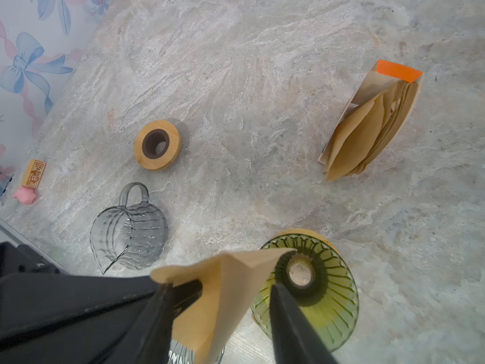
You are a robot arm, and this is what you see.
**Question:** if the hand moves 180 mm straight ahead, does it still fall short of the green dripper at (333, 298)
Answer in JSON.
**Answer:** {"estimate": false}

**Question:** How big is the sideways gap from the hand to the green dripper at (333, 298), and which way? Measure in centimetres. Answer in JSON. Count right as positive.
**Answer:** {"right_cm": 11.3}

